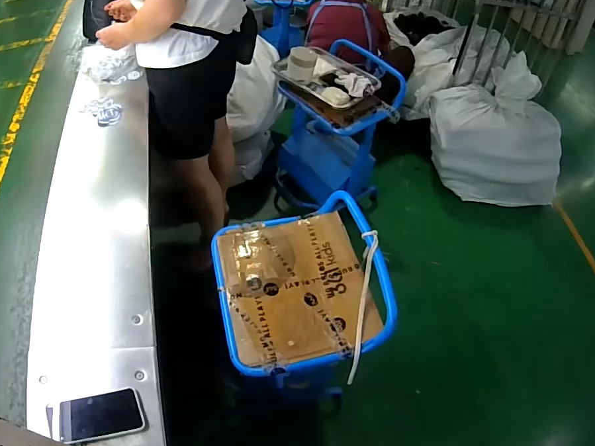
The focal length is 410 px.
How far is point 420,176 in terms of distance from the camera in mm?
2015

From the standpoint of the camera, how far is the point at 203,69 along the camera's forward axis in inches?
38.23

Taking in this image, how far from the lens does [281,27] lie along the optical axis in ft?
6.249

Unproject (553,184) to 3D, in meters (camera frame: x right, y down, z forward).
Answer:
(1.391, -0.167, 1.888)

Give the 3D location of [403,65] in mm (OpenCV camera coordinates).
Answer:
(542, -762, 1874)

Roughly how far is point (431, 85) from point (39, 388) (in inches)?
76.64

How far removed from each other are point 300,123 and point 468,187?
0.888 meters

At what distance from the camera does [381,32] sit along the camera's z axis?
5.982 ft

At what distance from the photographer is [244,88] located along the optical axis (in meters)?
1.536

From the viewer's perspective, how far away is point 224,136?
136.2 centimetres

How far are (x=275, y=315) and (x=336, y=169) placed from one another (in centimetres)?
86.2

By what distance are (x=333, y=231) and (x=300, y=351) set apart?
308 millimetres

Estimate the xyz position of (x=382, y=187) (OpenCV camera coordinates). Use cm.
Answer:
(42.5, -17.2, 199.2)

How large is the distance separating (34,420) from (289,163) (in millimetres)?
1422

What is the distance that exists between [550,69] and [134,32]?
7.748 feet

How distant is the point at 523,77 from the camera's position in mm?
1590

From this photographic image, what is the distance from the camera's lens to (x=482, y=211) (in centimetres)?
203.3

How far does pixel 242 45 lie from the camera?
103.9 cm
